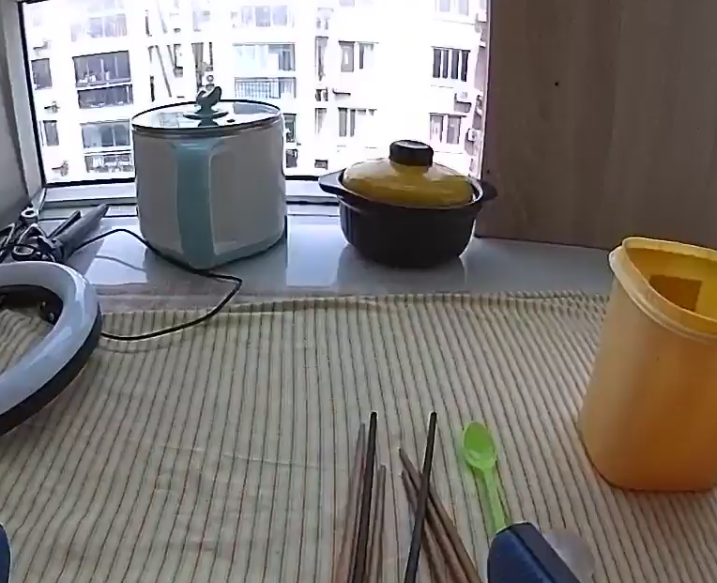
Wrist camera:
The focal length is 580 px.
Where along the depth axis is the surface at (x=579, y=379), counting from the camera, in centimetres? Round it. 49 centimetres
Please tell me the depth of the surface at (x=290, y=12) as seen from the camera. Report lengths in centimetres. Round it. 68 centimetres
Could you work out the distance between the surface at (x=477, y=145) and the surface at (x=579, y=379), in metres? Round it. 0.34 metres
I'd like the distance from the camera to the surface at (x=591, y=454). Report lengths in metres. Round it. 0.38 metres
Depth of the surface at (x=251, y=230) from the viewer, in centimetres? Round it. 61 centimetres
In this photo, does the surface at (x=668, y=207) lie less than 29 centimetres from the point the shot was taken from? no
